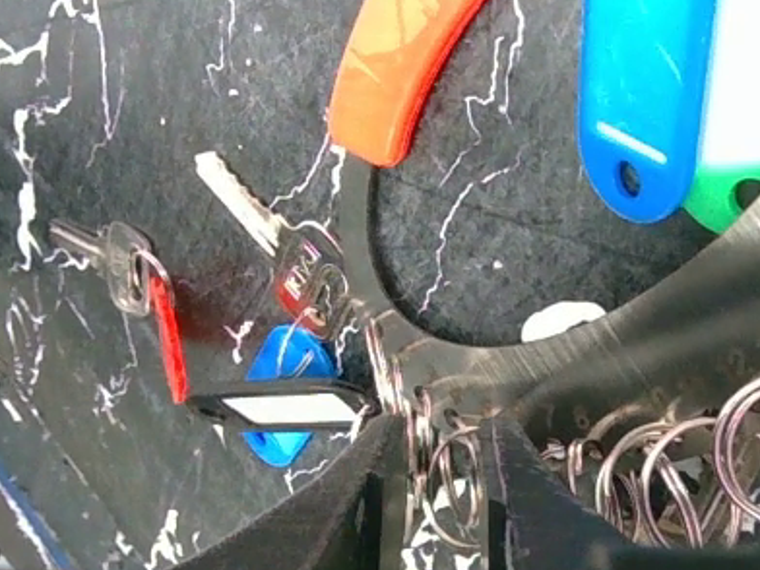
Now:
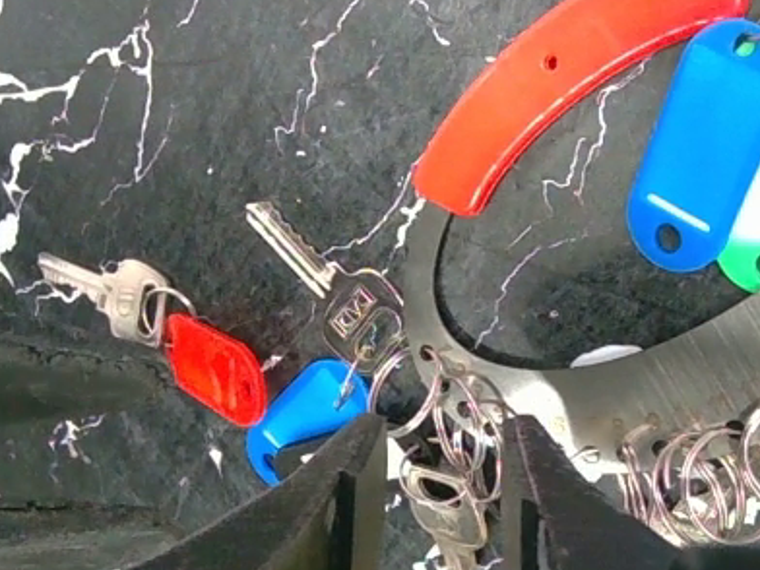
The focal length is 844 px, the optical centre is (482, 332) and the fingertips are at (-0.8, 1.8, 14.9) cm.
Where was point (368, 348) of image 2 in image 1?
[323, 310]
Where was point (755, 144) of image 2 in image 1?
[693, 26]
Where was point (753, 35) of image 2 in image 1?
out of view
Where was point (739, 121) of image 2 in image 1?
out of view
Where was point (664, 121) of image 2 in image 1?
[587, 5]
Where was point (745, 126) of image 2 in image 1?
[674, 2]
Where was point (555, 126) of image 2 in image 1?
[467, 30]
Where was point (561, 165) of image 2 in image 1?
[481, 75]
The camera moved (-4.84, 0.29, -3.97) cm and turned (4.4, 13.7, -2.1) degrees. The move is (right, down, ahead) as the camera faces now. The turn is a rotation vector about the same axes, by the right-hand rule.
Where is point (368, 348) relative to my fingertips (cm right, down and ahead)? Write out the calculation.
In image 1: (323, 310)
Lens distortion: small
Corrected for the turn = (323, 310) rotated by (-4.4, -13.7, 2.1) degrees = (99, 366)
Disparity in x = 99 - 368 = -269 px
Pixels from centre = 99 - 482 = -383 px
Depth = (focal length * move right - pixels from centre * move ahead) / disparity = (844 * (-4.84) - (-383) * (-3.97)) / (-269) = (-4084.96 - 1520.51) / (-269) = -5605.47 / (-269) = 20.8 cm
Right of the camera = (x - centre x) * depth / focal length = (368 - 482) * 20.8 / 844 = -2.8 cm
Down from the camera = (y - centre y) * depth / focal length = (348 - 332) * 20.8 / 844 = 0.4 cm
Offset = (right, down, depth) - fingertips = (-2.8, 0.4, 20.8) - (-0.8, 1.8, 14.9) = (-2.0, -1.4, 5.9) cm
Would closing now pinch that exact spot? no
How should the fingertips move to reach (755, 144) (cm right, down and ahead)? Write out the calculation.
In image 1: (693, 26)
Lens distortion: small
Corrected for the turn = (693, 26) rotated by (-4.4, -13.7, 2.1) degrees = (494, 110)
Disparity in x = 494 - 755 = -261 px
Pixels from centre = 494 - 482 = 12 px
Depth = (focal length * move right - pixels from centre * move ahead) / disparity = (844 * (-4.84) - 12 * (-3.97)) / (-261) = (-4084.96 - (-47.64)) / (-261) = -4037.32 / (-261) = 15.5 cm
Right of the camera = (x - centre x) * depth / focal length = (755 - 482) * 15.5 / 844 = 5.0 cm
Down from the camera = (y - centre y) * depth / focal length = (144 - 332) * 15.5 / 844 = -3.5 cm
Offset = (right, down, depth) - fingertips = (5.0, -3.5, 15.5) - (-0.8, 1.8, 14.9) = (5.8, -5.3, 0.6) cm
Would closing now pinch that exact spot? no
